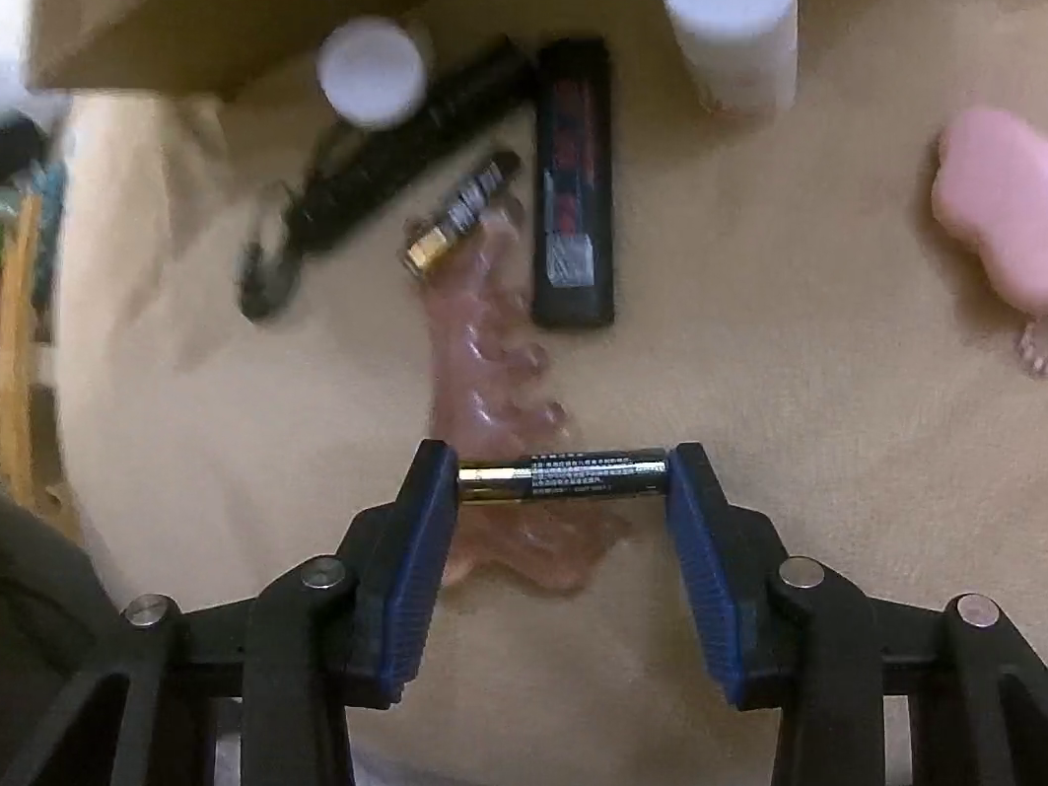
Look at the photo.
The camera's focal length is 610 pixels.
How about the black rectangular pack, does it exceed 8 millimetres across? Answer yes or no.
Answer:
yes
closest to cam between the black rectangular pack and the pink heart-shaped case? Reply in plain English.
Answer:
Pretty sure it's the pink heart-shaped case.
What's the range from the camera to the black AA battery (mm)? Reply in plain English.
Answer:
Maybe 118 millimetres.
